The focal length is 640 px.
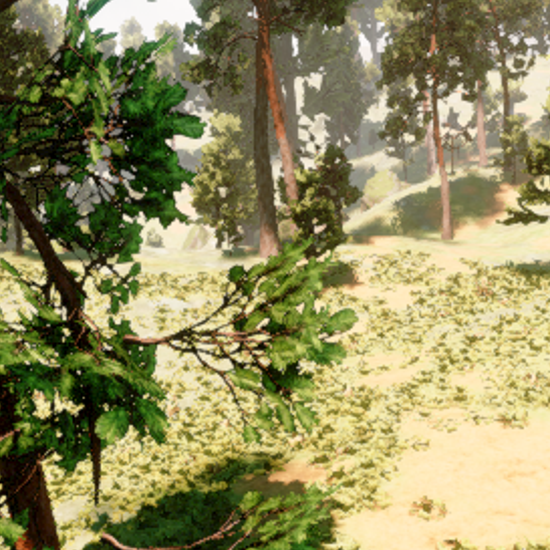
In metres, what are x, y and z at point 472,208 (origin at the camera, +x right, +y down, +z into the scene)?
(16.56, -6.00, 59.91)

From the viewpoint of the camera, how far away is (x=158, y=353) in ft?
95.9

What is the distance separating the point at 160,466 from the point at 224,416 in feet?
14.3

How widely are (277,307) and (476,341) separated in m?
21.3

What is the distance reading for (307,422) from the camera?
3.46 meters

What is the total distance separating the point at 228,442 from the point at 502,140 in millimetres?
50477

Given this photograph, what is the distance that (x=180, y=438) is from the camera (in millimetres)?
21821

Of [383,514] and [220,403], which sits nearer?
[383,514]

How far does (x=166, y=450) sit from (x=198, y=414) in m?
3.27

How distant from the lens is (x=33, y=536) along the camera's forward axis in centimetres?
677

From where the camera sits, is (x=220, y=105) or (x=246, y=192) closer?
(x=246, y=192)

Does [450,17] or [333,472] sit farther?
[450,17]

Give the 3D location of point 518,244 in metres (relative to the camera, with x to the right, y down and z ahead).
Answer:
(16.21, -2.25, 48.00)

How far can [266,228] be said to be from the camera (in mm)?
42533

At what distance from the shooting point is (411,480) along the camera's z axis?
55.0 ft

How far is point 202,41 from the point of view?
120 feet

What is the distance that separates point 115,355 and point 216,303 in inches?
1176

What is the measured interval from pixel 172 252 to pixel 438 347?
27020mm

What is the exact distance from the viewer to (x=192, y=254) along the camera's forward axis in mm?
47285

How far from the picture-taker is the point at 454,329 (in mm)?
25854

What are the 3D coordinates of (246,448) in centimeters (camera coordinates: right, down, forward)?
(-100, 509, 1953)

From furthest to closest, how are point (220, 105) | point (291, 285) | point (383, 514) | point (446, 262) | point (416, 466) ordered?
point (220, 105) → point (446, 262) → point (416, 466) → point (383, 514) → point (291, 285)

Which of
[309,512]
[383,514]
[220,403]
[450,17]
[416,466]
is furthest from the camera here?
[450,17]
